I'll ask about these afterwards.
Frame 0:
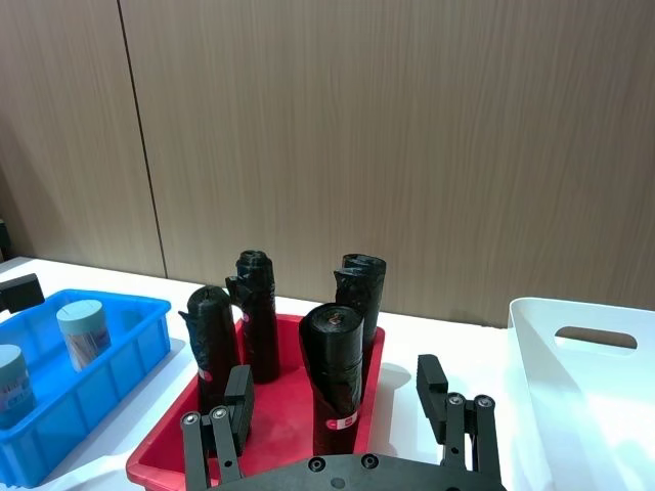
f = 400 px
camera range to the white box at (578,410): 0.432 m
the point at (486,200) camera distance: 0.525 m
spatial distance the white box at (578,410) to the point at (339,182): 0.399 m
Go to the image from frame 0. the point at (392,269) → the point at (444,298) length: 0.088 m
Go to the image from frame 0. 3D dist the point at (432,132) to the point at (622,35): 0.212 m
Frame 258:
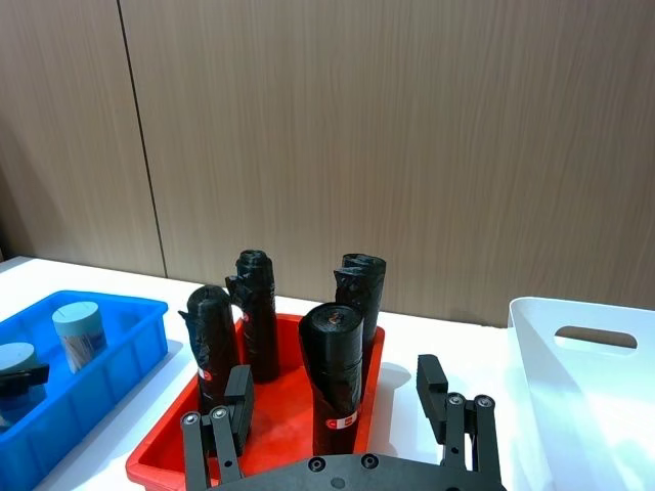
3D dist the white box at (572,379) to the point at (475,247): 0.195 m
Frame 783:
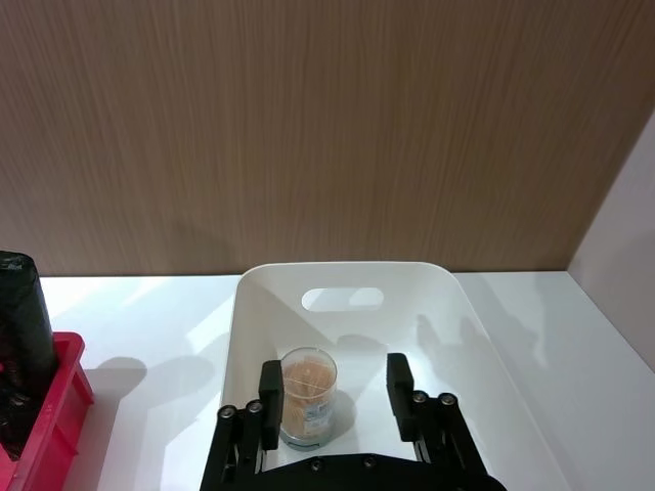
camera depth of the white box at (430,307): 0.361 m
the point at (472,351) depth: 0.291 m
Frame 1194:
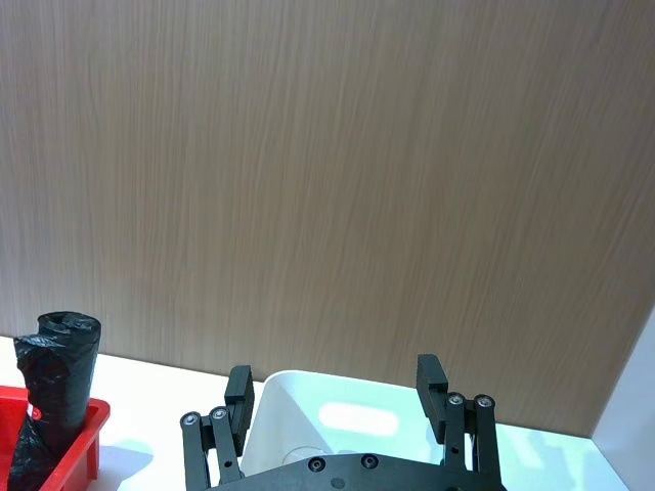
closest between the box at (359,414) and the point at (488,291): The box at (359,414)
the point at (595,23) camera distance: 0.357 m
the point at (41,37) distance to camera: 0.414 m
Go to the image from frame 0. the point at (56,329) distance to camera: 0.543 m
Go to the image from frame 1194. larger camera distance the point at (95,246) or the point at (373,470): The point at (95,246)
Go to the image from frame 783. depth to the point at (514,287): 0.506 m
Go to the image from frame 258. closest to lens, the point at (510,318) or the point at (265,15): The point at (510,318)
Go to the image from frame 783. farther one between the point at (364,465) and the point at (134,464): The point at (134,464)
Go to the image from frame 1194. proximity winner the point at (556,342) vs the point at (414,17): The point at (414,17)
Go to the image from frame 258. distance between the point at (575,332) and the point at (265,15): 0.611 m
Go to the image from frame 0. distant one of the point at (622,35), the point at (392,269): The point at (392,269)
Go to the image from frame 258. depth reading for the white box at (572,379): 0.453 m
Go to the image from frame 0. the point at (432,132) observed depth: 0.517 m
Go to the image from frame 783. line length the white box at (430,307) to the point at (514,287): 0.205 m
